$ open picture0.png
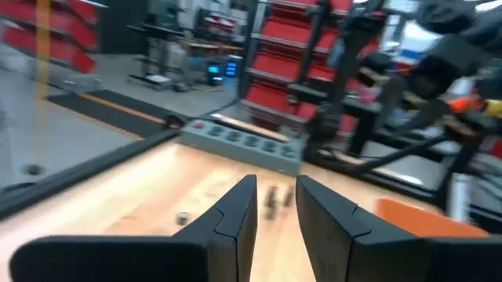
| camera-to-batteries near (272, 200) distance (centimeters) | 50 |
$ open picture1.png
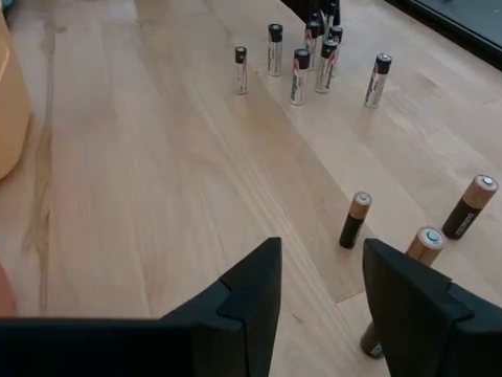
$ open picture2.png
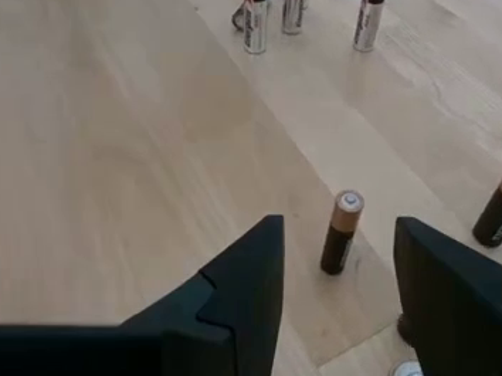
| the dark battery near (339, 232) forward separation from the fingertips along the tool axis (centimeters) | 5 |
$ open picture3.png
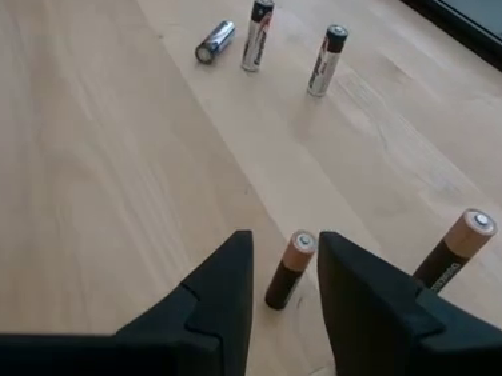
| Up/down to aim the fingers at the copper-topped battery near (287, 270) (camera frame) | down |
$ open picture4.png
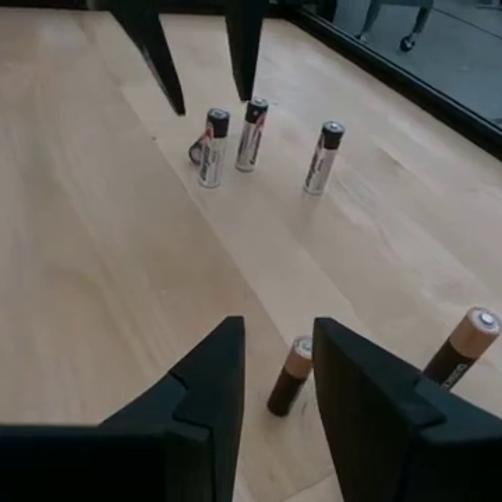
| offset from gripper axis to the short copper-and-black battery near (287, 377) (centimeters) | right 1 / down 4 |
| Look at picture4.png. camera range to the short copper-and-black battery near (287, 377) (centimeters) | 16 |
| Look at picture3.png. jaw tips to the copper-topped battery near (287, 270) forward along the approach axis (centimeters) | 4 |
